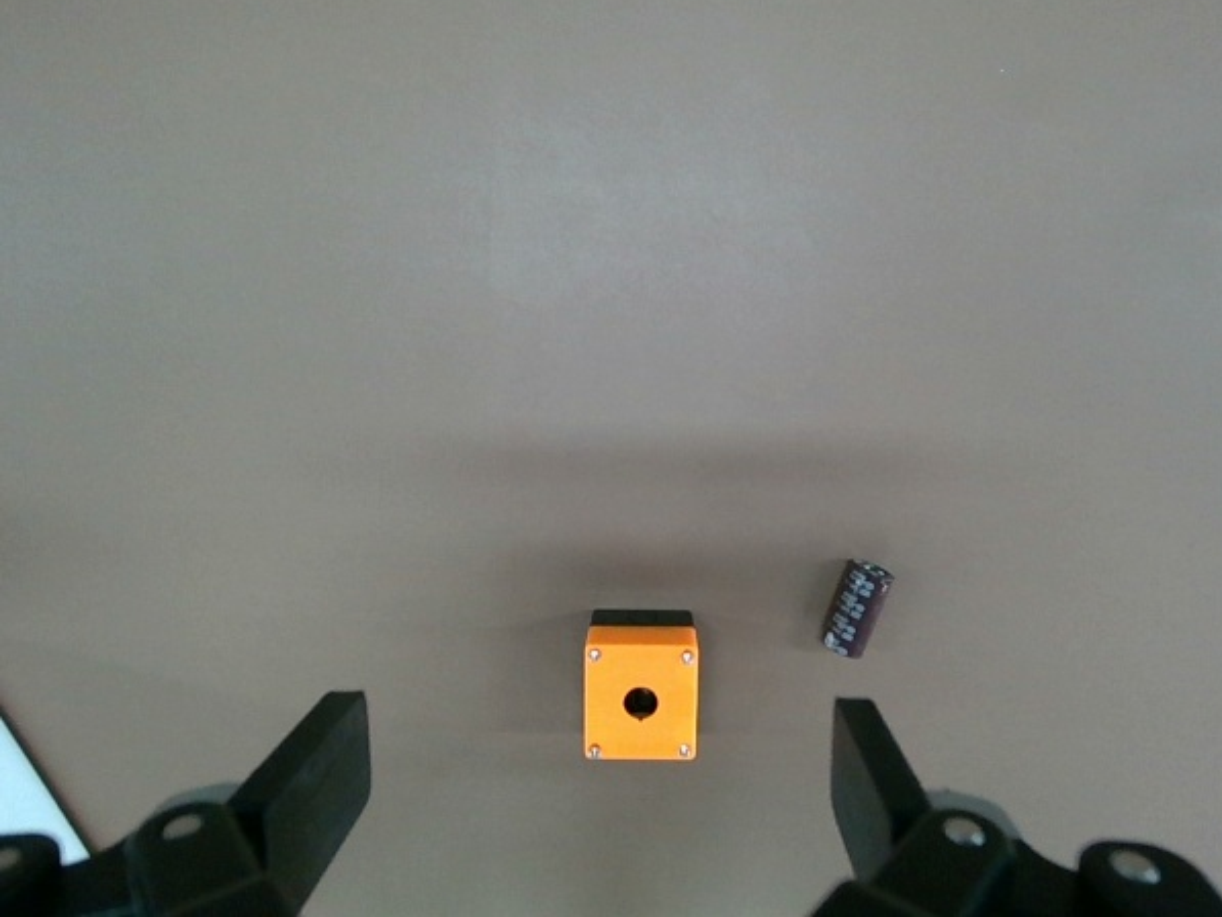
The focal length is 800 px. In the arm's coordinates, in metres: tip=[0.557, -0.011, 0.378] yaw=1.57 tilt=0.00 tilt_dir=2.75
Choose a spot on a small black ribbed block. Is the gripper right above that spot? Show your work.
Small black ribbed block: at (858, 610)
Where the gripper would land: (637, 454)
Error right in the picture ≈ 0.148 m
Error up in the picture ≈ -0.106 m
Picture right, in the arm's axes = (cos(yaw), sin(yaw)) = (cos(1.57), sin(1.57)) = (0.001, 1.000)
Picture up, in the arm's axes = (-sin(yaw), cos(yaw)) = (-1.000, 0.001)
Move = error right × picture right + error up × picture up = 0.148 × (0.001, 1.000) + (-0.106) × (-1.000, 0.001) = (0.106, 0.148) m
New position = tip + move = (0.557, -0.011) + (0.106, 0.148) = (0.663, 0.137) m
Distance to move = √(0.106² + 0.148²) = 0.182 m
Lined up (within 0.02 m)? 0.182 ≥ 0.02, so no
